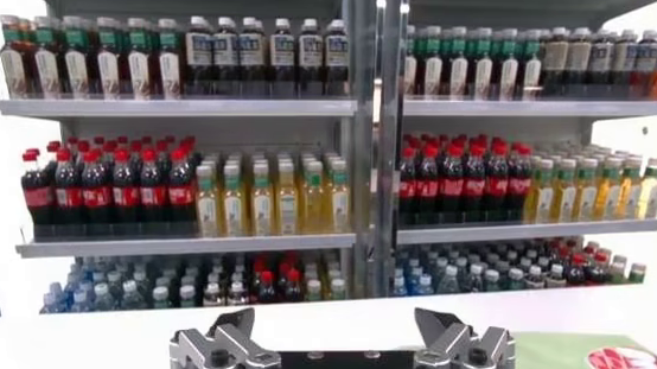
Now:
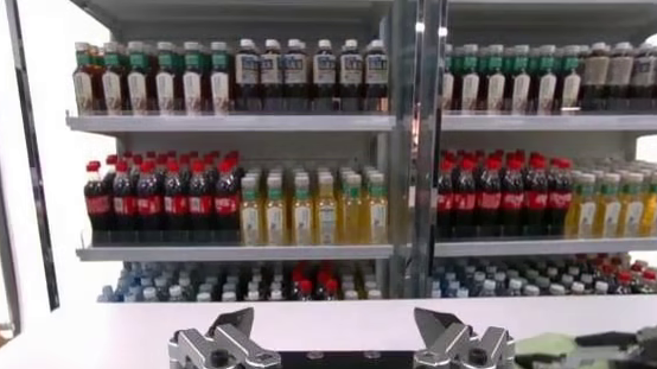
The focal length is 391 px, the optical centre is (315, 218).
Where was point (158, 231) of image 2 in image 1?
[107, 225]
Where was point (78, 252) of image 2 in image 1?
[19, 248]
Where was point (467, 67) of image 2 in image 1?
[430, 49]
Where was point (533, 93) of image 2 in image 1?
[495, 77]
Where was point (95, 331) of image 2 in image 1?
[20, 349]
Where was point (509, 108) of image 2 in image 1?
[472, 93]
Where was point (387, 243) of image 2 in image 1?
[350, 232]
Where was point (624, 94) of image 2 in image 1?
[582, 80]
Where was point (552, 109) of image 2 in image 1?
[513, 95]
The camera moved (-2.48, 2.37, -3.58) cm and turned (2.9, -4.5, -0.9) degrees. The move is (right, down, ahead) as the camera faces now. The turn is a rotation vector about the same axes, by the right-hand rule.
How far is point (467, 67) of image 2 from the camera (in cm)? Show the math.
Match in image 1: (430, 49)
Lens distortion: small
Corrected for the turn = (430, 49) rotated by (-2.9, 4.5, 0.9) degrees = (464, 70)
Shift in x = 464 − 467 = -3 px, too small to triangulate
Depth by eye ≈ 109.5 cm
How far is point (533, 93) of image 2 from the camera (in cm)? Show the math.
Match in image 1: (495, 77)
Lens distortion: small
Corrected for the turn = (495, 77) rotated by (-2.9, 4.5, 0.9) degrees = (532, 97)
Shift in y = 97 − 93 = 4 px, too small to triangulate
Depth by eye ≈ 112.0 cm
